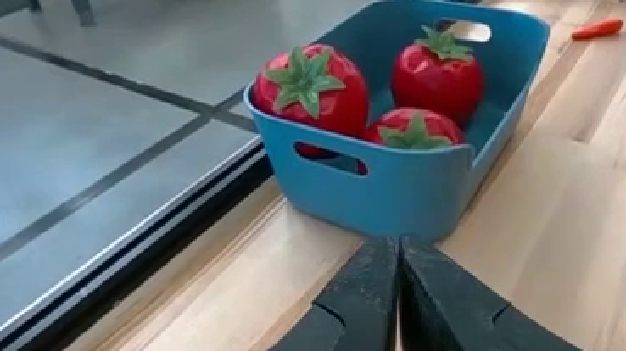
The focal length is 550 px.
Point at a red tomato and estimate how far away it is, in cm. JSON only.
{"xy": [438, 78], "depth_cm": 38.6}
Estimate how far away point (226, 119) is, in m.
2.29
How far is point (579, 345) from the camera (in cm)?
26.7
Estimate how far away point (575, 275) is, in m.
0.30
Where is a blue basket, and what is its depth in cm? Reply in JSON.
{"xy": [408, 197], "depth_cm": 28.6}
